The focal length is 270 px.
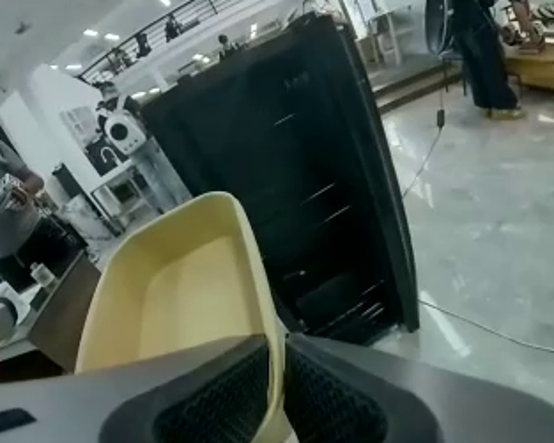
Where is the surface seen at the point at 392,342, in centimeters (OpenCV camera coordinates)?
(44.0, 47.0, 94.5)

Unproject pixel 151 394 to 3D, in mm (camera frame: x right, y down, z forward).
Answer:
(-33, 47, 62)

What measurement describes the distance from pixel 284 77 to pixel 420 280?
1013 millimetres

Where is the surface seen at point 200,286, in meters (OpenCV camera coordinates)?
(-0.053, 0.046, 0.182)

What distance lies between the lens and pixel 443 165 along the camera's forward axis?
1639 millimetres

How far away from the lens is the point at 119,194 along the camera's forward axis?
3.484 meters

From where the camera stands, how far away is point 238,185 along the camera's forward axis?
0.645 m

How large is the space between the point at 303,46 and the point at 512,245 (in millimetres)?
1209

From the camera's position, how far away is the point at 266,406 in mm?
100

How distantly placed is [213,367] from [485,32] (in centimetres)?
217.3

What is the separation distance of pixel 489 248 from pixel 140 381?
1.386 metres

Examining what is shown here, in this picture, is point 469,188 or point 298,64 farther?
point 469,188

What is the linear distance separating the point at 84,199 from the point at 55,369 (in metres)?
3.494

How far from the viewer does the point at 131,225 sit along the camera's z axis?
11.743ft

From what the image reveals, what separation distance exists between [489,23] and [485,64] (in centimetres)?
28.4

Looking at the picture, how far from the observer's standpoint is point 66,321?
82.8cm

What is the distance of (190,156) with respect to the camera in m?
0.516

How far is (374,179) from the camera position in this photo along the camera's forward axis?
60.6 centimetres

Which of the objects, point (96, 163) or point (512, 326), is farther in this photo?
point (96, 163)

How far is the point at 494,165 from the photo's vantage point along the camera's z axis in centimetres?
138.8

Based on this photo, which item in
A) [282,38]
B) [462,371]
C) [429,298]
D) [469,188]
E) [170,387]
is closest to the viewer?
[170,387]

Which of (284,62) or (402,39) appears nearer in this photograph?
(284,62)

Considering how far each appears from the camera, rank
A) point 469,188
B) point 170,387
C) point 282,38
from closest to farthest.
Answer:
point 170,387 → point 282,38 → point 469,188
